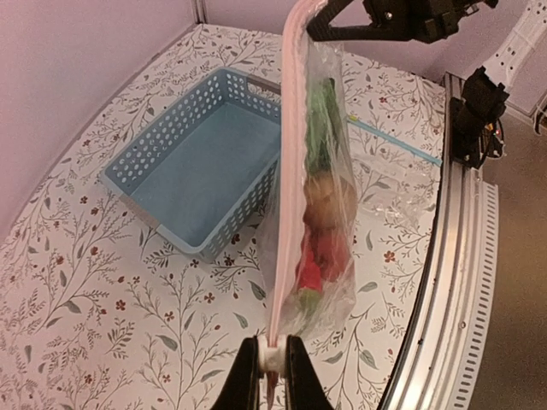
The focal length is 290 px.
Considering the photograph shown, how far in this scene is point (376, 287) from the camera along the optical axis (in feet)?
1.231

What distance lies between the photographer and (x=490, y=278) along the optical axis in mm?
367

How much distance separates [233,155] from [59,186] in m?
0.357

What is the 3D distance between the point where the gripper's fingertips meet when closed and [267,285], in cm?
29.3

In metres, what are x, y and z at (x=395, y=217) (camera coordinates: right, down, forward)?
(0.194, 0.025, 0.426)

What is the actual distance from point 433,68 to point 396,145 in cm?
34.3

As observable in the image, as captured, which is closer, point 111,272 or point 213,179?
point 111,272

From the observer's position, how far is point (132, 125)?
0.537 m

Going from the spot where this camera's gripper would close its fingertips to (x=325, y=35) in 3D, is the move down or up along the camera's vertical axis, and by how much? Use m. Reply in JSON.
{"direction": "up", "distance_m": 0.180}

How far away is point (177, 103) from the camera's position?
44.4cm

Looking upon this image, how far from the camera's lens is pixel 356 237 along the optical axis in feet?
1.352

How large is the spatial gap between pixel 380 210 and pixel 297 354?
15.39 inches

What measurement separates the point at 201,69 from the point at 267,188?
38.2cm

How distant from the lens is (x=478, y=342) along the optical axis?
32.1 centimetres

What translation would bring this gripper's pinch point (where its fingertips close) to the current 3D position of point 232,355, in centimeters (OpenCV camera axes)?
(-4.9, 14.6, 24.3)

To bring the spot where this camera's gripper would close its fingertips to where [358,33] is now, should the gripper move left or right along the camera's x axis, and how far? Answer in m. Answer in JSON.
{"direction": "right", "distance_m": 0.068}

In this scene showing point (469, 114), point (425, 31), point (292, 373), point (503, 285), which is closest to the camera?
point (292, 373)

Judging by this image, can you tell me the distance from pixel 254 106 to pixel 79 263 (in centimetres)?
40.8

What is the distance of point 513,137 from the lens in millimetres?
514

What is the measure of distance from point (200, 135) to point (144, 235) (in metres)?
0.206

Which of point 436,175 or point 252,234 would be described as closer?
point 252,234

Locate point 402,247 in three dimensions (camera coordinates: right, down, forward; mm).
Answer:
(197, 69, 402)

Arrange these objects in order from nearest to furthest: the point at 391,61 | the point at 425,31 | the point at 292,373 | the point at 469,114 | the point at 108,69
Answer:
1. the point at 292,373
2. the point at 425,31
3. the point at 469,114
4. the point at 108,69
5. the point at 391,61

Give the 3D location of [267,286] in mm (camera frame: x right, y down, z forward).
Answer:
(-5, 114, 380)

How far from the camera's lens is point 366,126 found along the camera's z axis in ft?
1.692

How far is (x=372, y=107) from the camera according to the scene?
0.545 meters

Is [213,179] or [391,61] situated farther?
[391,61]
